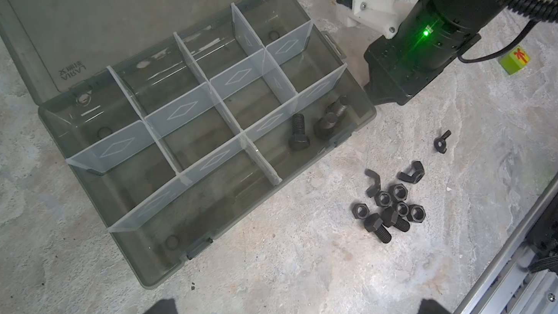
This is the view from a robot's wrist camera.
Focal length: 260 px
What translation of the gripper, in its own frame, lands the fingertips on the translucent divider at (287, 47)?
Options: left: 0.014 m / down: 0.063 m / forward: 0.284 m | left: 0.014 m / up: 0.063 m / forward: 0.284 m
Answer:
left: 0.014 m / up: 0.063 m / forward: 0.284 m
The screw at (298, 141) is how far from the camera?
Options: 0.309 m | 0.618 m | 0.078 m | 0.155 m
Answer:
0.309 m
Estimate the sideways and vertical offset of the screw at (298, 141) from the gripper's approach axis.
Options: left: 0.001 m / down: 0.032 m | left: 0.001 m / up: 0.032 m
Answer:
left: 0.001 m / down: 0.032 m
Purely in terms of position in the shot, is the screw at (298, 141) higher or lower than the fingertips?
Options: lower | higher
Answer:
higher
